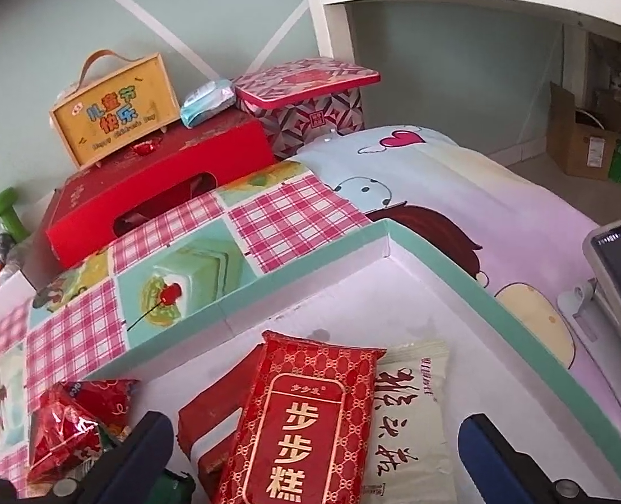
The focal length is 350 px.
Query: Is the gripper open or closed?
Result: The gripper is open.
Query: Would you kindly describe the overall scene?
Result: The photograph looks down into a shallow white container with a green rim that holds several packaged items. Behind it lie a pink checked covering with pictures of food and a pastel covering printed with cartoon figures. A red box, a yellow box with a handle and a patterned box stand towards the wall, and a cardboard box is visible on the floor at the right.
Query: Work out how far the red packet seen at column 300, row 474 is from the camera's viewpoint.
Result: 11.1cm
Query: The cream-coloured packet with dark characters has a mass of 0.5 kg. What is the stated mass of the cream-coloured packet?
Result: 0.5 kg
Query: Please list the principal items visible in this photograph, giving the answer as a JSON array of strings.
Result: ["red packet with gold Chinese characters", "cream-coloured packet with dark Chinese characters", "crumpled red shiny package", "shallow white tray with a green rim", "red box with a dark opening", "yellow box with a handle", "patterned box with a red-edged lid", "pink checked covering with food pictures", "cartoon-printed covering", "cardboard box", "gripper fingers"]
